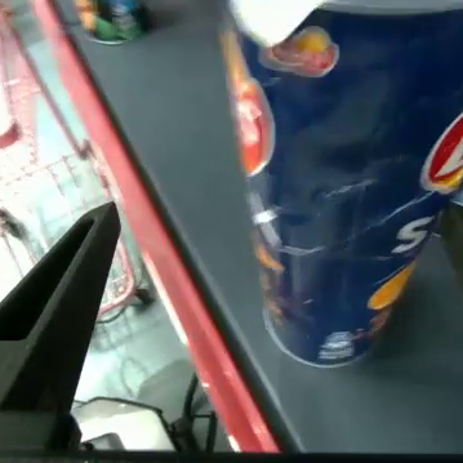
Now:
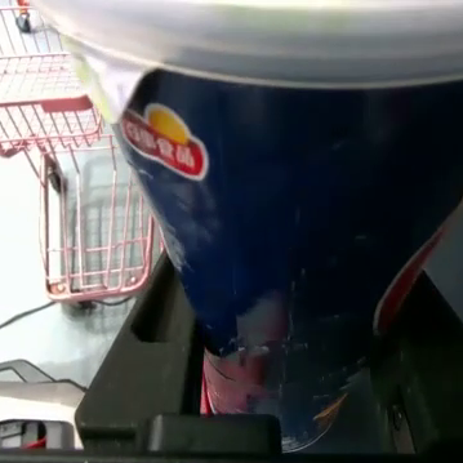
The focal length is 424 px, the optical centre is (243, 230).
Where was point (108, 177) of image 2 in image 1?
[60, 207]
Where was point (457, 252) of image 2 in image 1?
hidden
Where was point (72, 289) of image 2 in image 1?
hidden
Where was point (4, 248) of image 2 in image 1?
out of view
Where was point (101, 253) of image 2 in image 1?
hidden
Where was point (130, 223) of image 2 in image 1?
hidden
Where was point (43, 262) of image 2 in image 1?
hidden
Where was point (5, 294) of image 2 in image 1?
hidden
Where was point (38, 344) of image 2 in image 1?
hidden
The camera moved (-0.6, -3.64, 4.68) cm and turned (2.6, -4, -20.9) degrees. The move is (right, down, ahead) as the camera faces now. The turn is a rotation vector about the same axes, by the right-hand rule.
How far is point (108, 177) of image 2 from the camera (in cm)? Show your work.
Same point in image 1: (60, 207)
Lens distortion: small
Without the rotation = (60, 207) rotated by (-2.6, 4, 20.9) degrees = (110, 170)
Disparity in y = 170 - 177 = -7 px, too small to triangulate
Estimated depth: about 145.4 cm
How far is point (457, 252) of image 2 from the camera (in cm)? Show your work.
Same point in image 1: hidden, so can't triangulate
Estimated depth: about 28.0 cm
